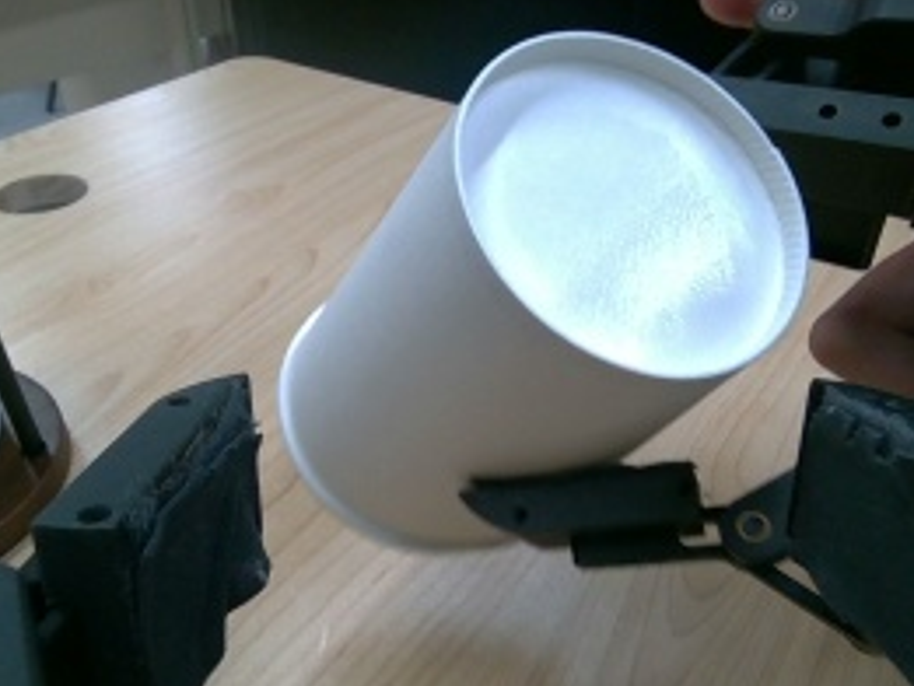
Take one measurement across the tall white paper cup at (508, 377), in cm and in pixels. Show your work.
Physical size ≈ 10.5 cm
Edge pixels: (395, 539), (712, 86)
Size in the image = √((712 − 395)² + (539 − 86)²) = 553 px
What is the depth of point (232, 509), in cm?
9.2
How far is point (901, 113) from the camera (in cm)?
12.4
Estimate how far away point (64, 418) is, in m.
0.276
